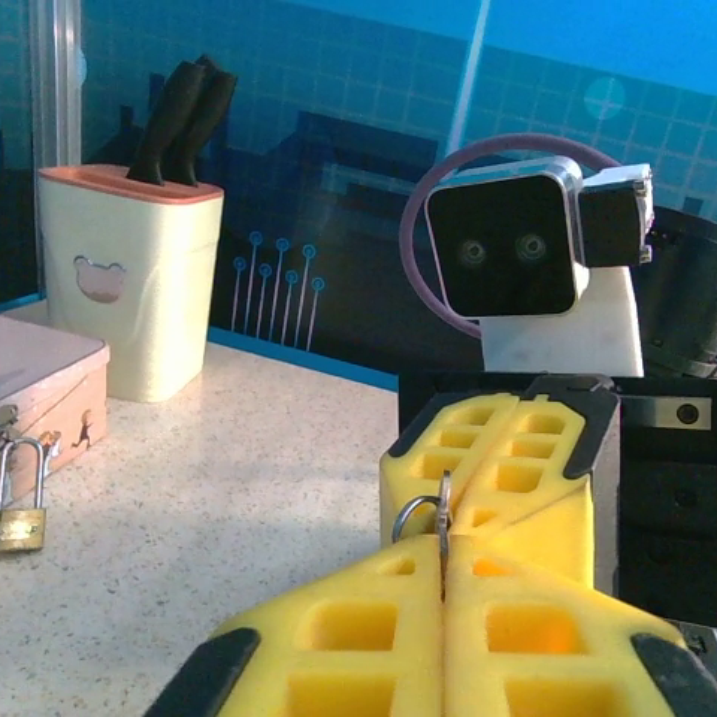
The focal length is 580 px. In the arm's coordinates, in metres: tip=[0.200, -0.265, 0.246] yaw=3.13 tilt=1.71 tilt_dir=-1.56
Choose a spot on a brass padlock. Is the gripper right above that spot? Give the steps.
Brass padlock: at (14, 531)
Spot straight below the gripper: below the image
Error right in the image ≈ -0.233 m
Error up in the image ≈ 0.226 m
Image right, in the arm's axes = (cos(yaw), sin(yaw)) = (cos(3.13), sin(3.13)) = (-1.000, 0.012)
Image up, in the arm's axes = (-sin(yaw), cos(yaw)) = (-0.012, -1.000)
Move = error right × image right + error up × image up = -0.233 × (-1.000, 0.012) + 0.226 × (-0.012, -1.000) = (0.230, -0.229) m
Target = tip + move = (0.200, -0.265) + (0.230, -0.229) = (0.430, -0.494) m
Length of the move = √(0.230² + (-0.229)²) = 0.325 m
Lined up (within 0.02 m)? 0.325 ≥ 0.02, so no
